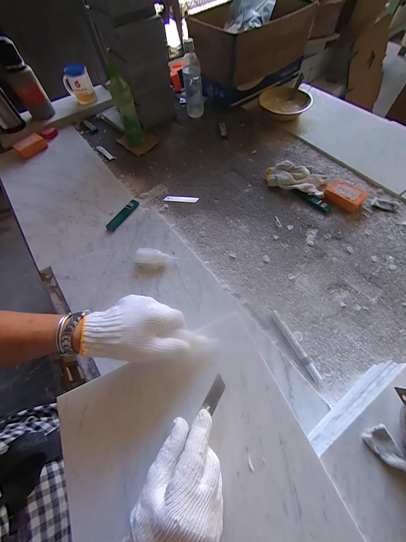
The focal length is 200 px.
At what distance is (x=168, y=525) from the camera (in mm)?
184

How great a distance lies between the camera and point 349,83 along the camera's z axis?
54.10 inches

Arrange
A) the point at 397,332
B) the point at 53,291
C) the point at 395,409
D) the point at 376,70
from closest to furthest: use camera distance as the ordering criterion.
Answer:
the point at 395,409, the point at 397,332, the point at 53,291, the point at 376,70

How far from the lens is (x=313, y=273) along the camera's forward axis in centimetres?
48.0

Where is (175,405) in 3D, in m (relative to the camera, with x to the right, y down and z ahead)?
(-0.039, 0.190, 0.291)

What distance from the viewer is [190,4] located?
1.07 m

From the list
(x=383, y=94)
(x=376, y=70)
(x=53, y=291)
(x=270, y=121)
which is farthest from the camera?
(x=383, y=94)

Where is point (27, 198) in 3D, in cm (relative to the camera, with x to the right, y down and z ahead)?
(-54.5, -22.4, 63.6)

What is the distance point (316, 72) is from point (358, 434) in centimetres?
194.2

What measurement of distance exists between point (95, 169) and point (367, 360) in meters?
0.90

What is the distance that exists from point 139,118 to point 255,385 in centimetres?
88.8

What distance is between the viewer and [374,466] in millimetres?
261

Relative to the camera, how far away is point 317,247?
1.670 ft

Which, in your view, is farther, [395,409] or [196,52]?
[196,52]

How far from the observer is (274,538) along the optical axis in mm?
234

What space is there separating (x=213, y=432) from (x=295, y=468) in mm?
109

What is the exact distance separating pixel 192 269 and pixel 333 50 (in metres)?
1.78

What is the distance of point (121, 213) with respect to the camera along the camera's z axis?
571mm

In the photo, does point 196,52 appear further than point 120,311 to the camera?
Yes

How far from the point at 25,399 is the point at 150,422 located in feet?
1.46

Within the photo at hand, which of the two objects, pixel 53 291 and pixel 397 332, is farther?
pixel 53 291

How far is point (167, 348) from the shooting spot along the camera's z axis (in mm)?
278

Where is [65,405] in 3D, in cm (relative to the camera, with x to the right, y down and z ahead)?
(-20.1, 19.6, 29.9)
